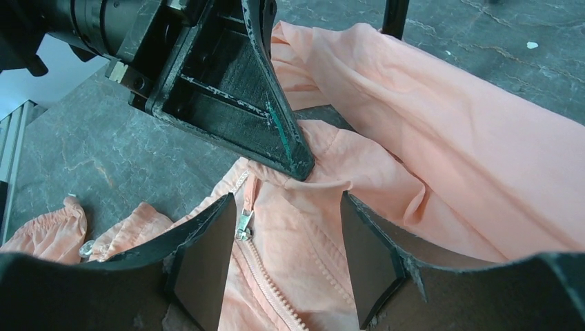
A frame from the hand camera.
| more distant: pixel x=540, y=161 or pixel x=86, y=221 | pixel x=86, y=221 |
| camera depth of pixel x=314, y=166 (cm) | 15.3 |
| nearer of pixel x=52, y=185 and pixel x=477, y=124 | pixel x=477, y=124 |
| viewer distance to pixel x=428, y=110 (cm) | 15.1 |
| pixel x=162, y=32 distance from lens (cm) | 14.7 |
